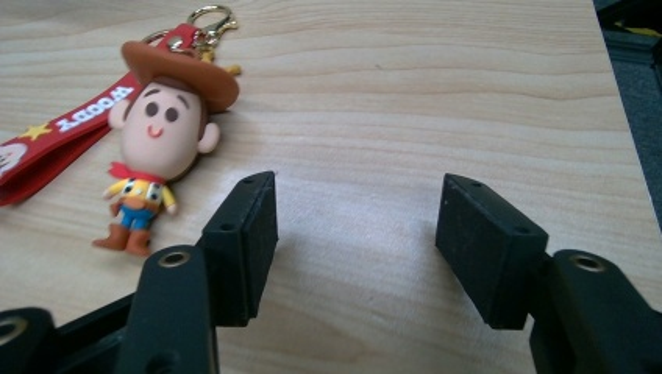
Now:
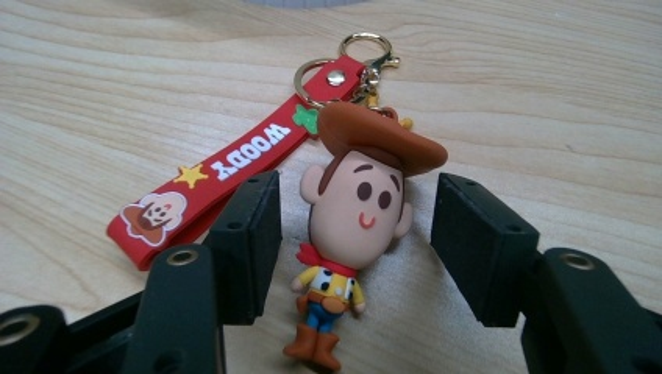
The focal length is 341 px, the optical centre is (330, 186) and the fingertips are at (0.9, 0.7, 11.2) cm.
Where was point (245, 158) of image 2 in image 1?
[89, 114]
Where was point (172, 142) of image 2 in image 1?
[36, 116]
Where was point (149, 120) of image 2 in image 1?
[16, 102]
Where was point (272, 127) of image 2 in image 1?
[118, 89]
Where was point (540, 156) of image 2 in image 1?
[352, 77]
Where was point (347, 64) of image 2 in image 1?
[184, 30]
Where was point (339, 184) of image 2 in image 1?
[134, 108]
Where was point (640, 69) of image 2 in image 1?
out of view
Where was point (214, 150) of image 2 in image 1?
[64, 113]
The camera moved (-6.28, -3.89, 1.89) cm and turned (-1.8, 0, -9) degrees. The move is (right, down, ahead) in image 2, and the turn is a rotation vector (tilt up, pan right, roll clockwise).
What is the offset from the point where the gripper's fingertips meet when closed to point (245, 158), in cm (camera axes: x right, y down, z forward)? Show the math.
Same point in image 1: (89, 114)
Lens distortion: small
Corrected for the turn = (89, 114) rotated by (1.8, 0, 9) degrees = (102, 65)
Disparity in x = 102 - 245 = -143 px
Pixels from centre = 102 - 330 = -228 px
Depth = (focal length × move right - pixels from centre × move ahead) / disparity = (341 × (-6.28) - (-228) × 1.89) / (-143) = (-2141.48 - (-430.92)) / (-143) = -1710.56 / (-143) = 12.0 cm
Right of the camera = (x - centre x) × depth / focal length = (245 - 330) × 12.0 / 341 = -3.0 cm
Down from the camera = (y - centre y) × depth / focal length = (158 - 186) × 12.0 / 341 = -1.0 cm
Offset = (right, down, depth) - fingertips = (-3.0, -1.0, 12.0) - (0.9, 0.7, 11.2) = (-3.9, -1.7, 0.8) cm
Between the fingers? maybe
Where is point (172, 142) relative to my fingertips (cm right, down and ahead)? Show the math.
Same point in image 1: (36, 116)
Lens distortion: small
Corrected for the turn = (36, 116) rotated by (1.8, 0, 9) degrees = (49, 59)
Disparity in x = 49 - 172 = -123 px
Pixels from centre = 49 - 330 = -281 px
Depth = (focal length × move right - pixels from centre × move ahead) / disparity = (341 × (-6.28) - (-281) × 1.89) / (-123) = (-2141.48 - (-531.09)) / (-123) = -1610.39 / (-123) = 13.1 cm
Right of the camera = (x - centre x) × depth / focal length = (172 - 330) × 13.1 / 341 = -6.1 cm
Down from the camera = (y - centre y) × depth / focal length = (142 - 186) × 13.1 / 341 = -1.7 cm
Offset = (right, down, depth) - fingertips = (-6.1, -1.7, 13.1) - (0.9, 0.7, 11.2) = (-7.0, -2.4, 1.9) cm
Between the fingers? no
